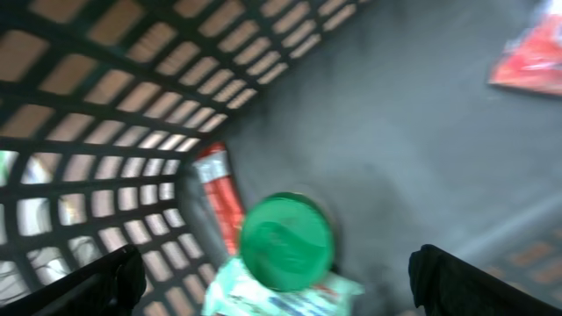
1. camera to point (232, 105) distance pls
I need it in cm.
25.3
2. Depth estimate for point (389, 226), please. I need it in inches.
9.9
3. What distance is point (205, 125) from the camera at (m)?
0.254
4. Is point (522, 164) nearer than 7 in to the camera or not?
no
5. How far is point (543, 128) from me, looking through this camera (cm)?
21.9
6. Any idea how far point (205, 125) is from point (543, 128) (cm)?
27.3
